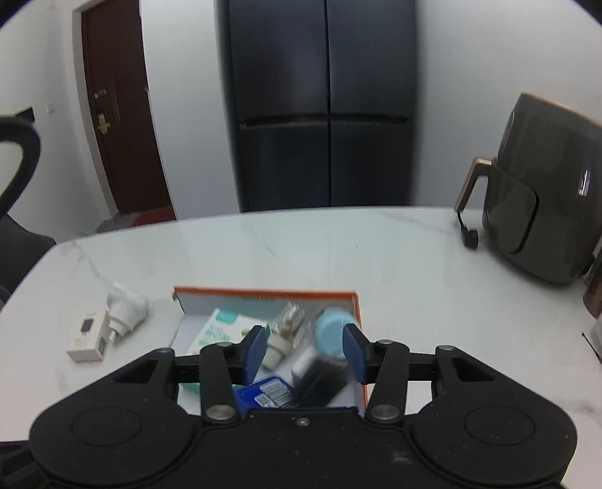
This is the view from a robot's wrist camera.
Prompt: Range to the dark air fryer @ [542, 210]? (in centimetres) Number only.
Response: 31.0

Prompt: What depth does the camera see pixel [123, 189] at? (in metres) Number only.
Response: 2.082

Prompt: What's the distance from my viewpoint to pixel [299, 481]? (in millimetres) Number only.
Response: 38

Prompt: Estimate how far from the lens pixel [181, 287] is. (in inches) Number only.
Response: 13.2

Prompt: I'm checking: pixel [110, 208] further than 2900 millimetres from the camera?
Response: No.

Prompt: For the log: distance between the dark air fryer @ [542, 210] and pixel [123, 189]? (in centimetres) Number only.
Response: 270.8

